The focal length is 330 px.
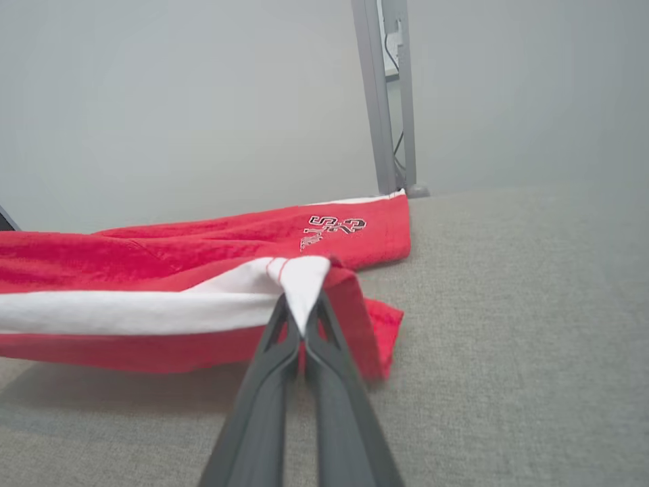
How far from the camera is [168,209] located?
0.736m

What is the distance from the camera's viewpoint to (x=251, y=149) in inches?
25.11

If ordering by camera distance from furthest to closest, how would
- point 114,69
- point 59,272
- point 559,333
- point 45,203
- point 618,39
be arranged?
1. point 45,203
2. point 114,69
3. point 618,39
4. point 59,272
5. point 559,333

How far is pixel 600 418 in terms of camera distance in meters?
0.137

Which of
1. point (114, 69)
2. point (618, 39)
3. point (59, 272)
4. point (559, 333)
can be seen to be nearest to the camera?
point (559, 333)

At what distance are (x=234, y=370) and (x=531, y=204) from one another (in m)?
0.272

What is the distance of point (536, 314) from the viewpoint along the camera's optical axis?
0.189 meters

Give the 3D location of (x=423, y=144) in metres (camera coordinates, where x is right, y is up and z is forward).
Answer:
(0.167, 0.167, 0.596)

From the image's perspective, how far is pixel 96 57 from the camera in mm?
588

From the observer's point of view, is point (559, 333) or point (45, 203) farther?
point (45, 203)

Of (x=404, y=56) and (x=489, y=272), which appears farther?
(x=404, y=56)

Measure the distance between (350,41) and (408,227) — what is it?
15.33 inches

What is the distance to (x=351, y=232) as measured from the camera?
0.287 m

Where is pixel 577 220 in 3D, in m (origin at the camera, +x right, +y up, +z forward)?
(0.186, 0.017, 0.258)

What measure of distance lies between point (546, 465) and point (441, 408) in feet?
0.143

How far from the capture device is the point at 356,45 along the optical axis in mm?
533

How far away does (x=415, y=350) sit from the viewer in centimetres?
18.5

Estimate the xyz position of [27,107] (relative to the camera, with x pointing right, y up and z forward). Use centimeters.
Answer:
(-61.5, 28.3, 65.1)

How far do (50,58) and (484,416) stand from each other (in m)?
0.849

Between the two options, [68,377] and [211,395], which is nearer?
[211,395]

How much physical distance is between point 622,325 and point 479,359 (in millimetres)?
73

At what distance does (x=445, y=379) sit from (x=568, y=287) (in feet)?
0.323

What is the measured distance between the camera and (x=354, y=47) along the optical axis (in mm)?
534
